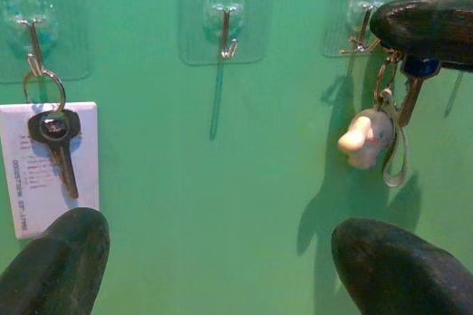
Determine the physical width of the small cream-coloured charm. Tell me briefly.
3.9 centimetres wide.
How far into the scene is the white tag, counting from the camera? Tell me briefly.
22.3 centimetres, roughly.
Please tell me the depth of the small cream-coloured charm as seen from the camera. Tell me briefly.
That's 24.2 centimetres.
